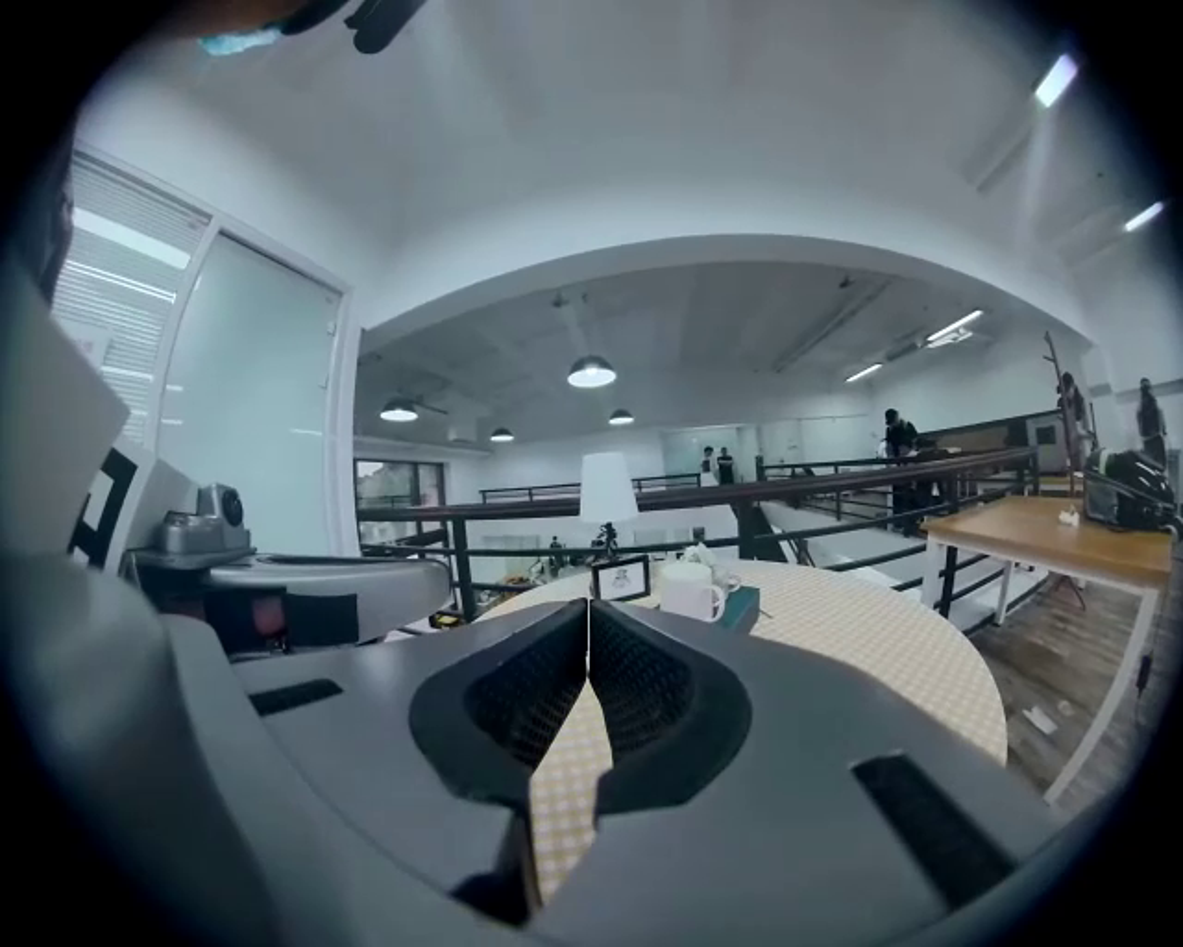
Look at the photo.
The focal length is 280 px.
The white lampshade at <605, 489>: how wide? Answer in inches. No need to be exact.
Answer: ~5 in
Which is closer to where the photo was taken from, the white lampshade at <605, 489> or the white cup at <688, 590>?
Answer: the white cup
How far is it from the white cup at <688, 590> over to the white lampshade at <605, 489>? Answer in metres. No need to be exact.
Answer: ~0.33 m
